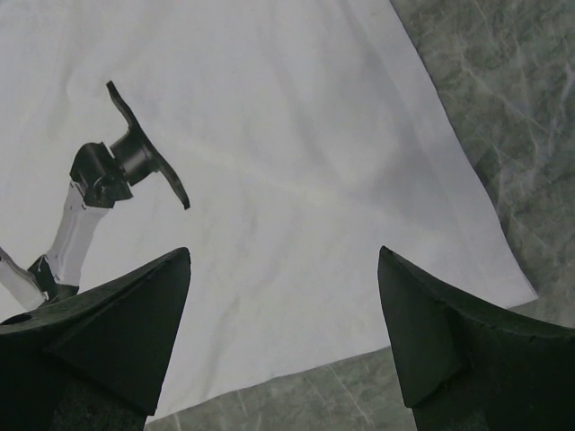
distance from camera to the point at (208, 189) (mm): 278
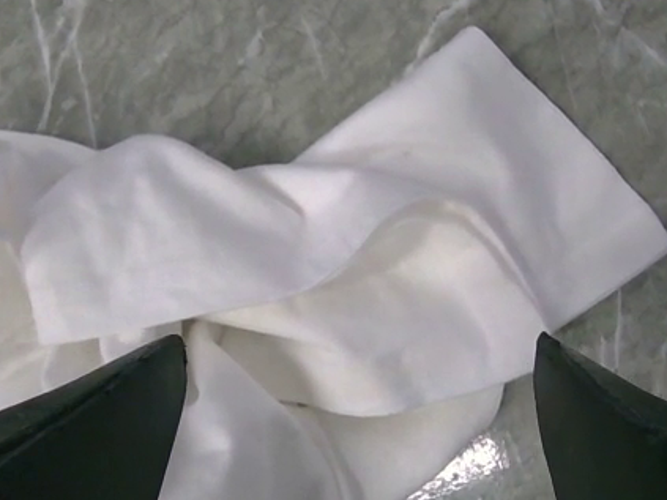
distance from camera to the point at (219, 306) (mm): 223
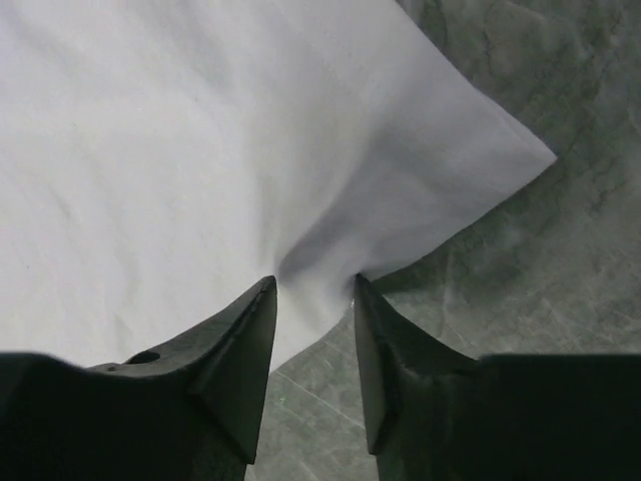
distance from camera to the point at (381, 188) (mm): 128
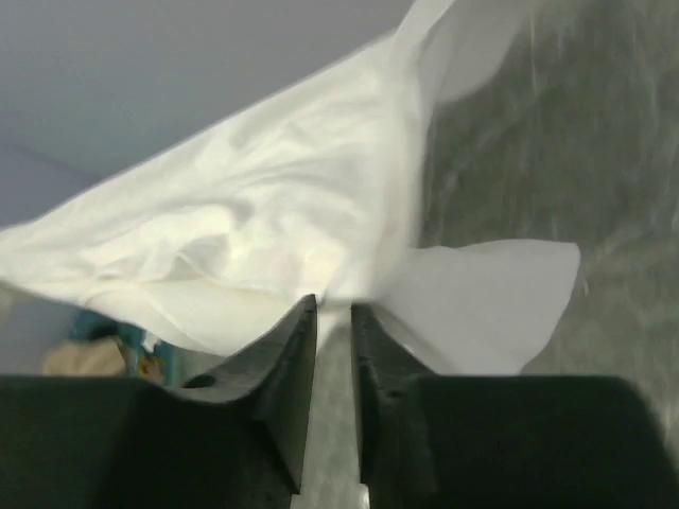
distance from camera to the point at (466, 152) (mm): 477
